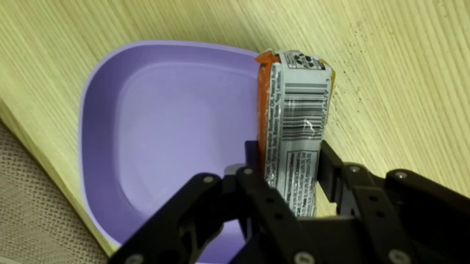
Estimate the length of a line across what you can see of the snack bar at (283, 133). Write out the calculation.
Physical size ~ 3.8 cm
Opposite edges: (257, 133), (323, 133)
Apparent size = 323 - 257 = 66 px
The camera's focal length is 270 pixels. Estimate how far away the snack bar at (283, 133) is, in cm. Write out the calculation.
Depth = focal length * physical size / apparent size = 270 * 3.8 / 66 = 15.5 cm
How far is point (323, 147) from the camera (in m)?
0.159
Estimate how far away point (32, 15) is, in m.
0.230
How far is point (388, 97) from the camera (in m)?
0.226
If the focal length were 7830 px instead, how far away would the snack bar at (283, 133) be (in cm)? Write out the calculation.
Depth = focal length * physical size / apparent size = 7830 * 3.8 / 66 = 450.8 cm
